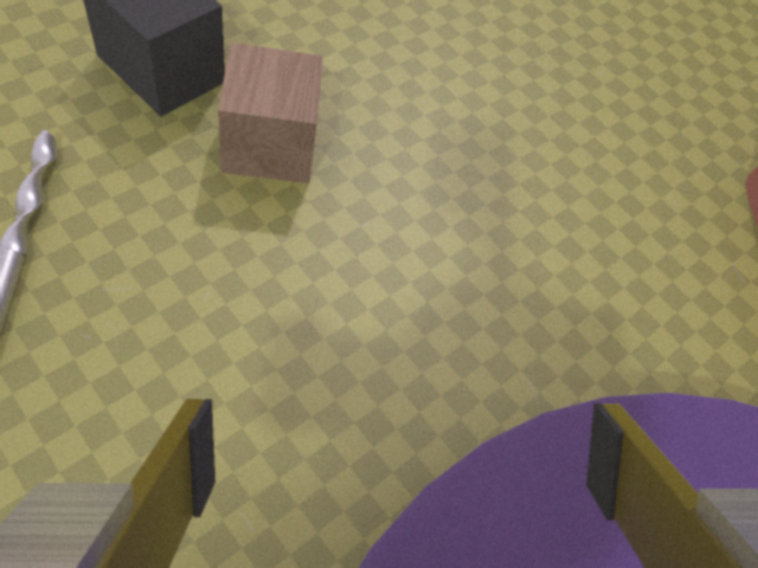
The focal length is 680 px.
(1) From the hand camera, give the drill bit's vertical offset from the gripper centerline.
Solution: Moving 3.8cm up aligns it.
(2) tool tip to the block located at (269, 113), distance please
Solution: About 14.4cm.
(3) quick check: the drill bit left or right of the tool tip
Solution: Hmm, left.
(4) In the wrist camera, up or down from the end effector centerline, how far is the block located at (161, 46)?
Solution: Nudge it 9.6cm up.
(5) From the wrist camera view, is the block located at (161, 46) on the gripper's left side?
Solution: Yes.
